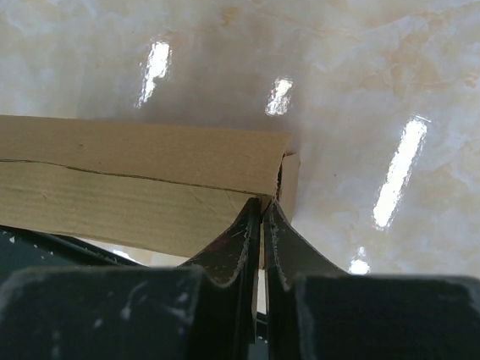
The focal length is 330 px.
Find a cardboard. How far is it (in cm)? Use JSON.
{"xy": [158, 188], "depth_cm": 15.9}
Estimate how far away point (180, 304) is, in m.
0.031
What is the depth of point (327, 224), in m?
0.244
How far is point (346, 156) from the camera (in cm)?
23.3
